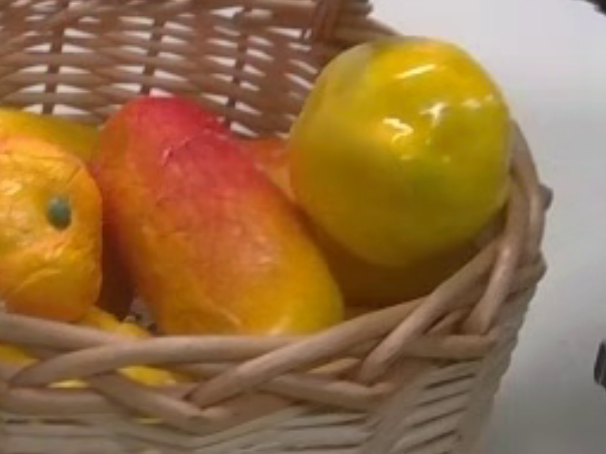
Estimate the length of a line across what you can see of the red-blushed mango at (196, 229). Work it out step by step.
True size: about 4.6 cm
Endpoints: (121, 267), (281, 188)
Size in the image = sqrt((281 - 121)^2 + (267 - 188)^2) = 178 px
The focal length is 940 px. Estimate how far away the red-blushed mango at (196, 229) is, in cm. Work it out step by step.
Depth = focal length * true size / size in the image = 940 * 4.6 / 178 = 24.3 cm
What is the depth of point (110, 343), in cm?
16.1
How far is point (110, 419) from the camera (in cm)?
16.6
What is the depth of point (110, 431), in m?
0.17
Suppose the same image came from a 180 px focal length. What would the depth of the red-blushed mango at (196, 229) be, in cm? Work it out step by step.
Depth = focal length * true size / size in the image = 180 * 4.6 / 178 = 4.7 cm
